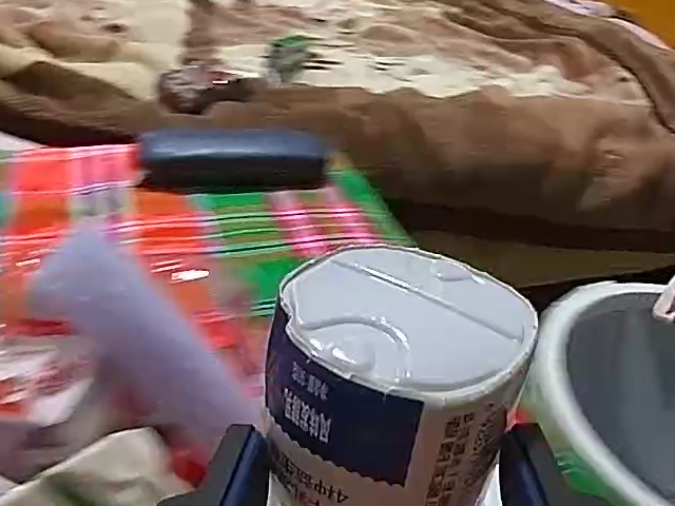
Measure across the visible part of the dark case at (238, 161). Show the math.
True span ≈ 14.2 cm
Opposite edges: (138, 161), (328, 161)
Apparent span = 328 − 138 = 190 px
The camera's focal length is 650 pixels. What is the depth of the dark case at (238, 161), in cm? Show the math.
Depth = focal length × true span ÷ apparent span = 650 × 14.2 ÷ 190 = 48.6 cm
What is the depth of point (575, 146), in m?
0.895
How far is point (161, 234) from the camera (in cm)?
39.0
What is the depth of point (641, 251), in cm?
100.9
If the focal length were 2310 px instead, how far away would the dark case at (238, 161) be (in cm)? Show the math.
Depth = focal length × true span ÷ apparent span = 2310 × 14.2 ÷ 190 = 172.6 cm
